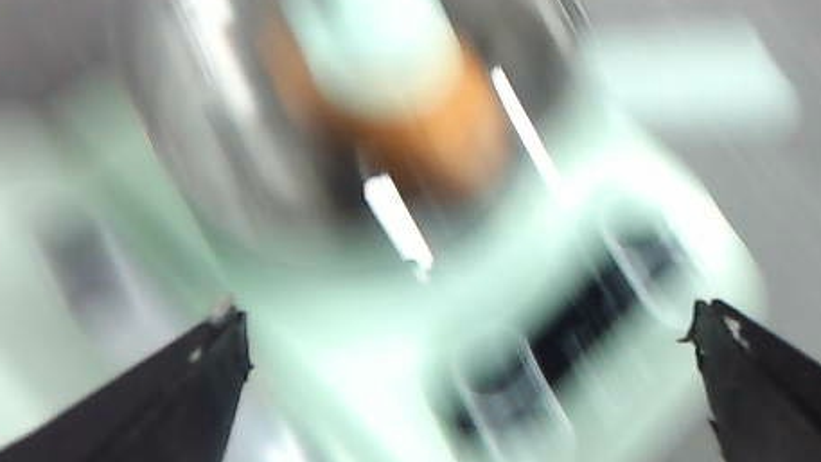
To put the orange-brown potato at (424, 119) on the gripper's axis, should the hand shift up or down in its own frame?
down

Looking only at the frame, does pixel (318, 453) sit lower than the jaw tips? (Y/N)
Y

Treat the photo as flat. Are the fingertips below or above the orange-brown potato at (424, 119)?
below

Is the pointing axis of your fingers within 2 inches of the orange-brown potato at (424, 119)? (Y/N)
Y

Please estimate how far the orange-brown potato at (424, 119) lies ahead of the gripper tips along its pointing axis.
6 inches

